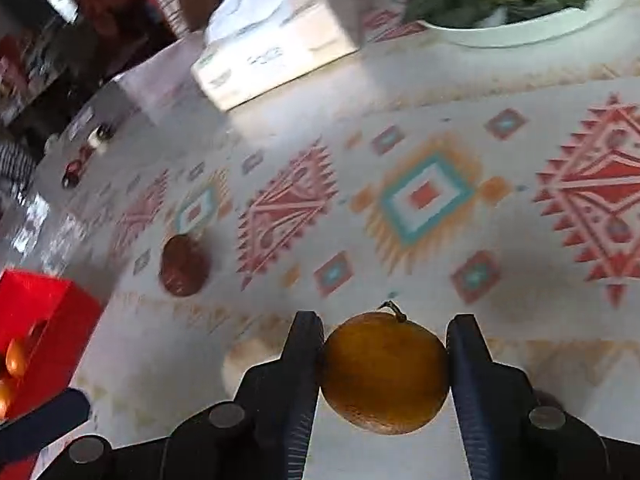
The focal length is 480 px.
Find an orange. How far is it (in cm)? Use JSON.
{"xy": [385, 369], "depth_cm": 10.6}
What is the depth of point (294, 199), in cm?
27.5
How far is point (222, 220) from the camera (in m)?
0.30
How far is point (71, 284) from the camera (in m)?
0.28
